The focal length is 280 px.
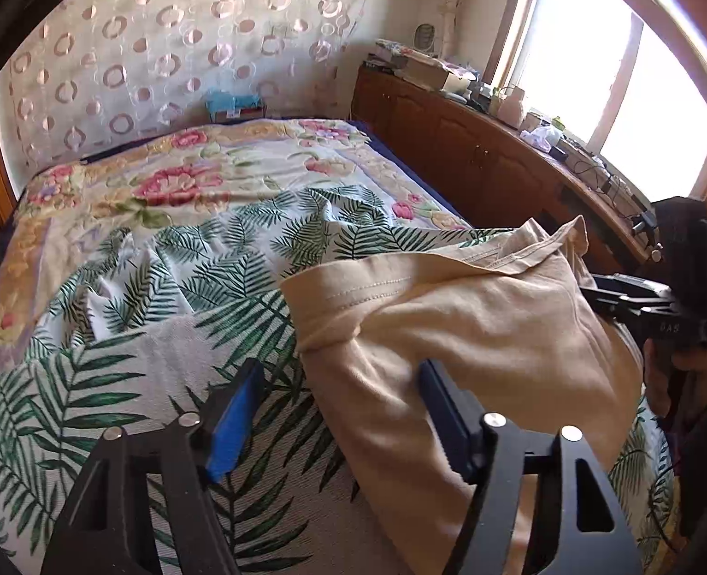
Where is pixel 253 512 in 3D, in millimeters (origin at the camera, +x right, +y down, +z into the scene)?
(-38, 88, 80)

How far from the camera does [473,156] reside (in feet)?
3.762

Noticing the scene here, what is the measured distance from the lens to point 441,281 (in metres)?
0.150

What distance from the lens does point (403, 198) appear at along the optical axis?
778 millimetres

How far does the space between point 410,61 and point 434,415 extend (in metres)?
1.739

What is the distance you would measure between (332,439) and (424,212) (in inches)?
28.71

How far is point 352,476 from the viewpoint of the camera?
100 millimetres

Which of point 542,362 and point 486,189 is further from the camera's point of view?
point 486,189

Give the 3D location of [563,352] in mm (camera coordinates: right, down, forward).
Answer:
(125, 37, 131)

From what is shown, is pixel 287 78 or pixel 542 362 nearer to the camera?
pixel 542 362

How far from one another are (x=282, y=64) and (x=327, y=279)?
1.765 metres

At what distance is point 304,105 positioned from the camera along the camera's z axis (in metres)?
1.518

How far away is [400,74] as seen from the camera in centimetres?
129.8

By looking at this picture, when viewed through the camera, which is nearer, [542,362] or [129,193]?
[542,362]

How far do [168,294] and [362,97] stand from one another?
5.833 feet

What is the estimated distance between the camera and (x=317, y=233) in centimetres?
54.1

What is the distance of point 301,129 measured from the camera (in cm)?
98.6
